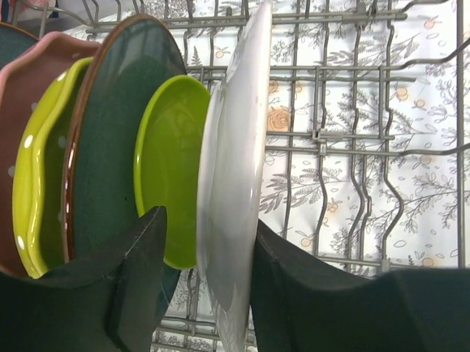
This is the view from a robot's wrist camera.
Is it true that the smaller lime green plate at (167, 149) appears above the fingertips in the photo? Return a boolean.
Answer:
true
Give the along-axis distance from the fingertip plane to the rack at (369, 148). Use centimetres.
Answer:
13.4 cm
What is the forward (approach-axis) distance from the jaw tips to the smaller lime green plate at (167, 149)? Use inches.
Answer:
3.2 in
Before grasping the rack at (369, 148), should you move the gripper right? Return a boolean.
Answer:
true
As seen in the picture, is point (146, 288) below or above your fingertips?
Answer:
below
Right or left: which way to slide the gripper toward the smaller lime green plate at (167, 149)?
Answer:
left
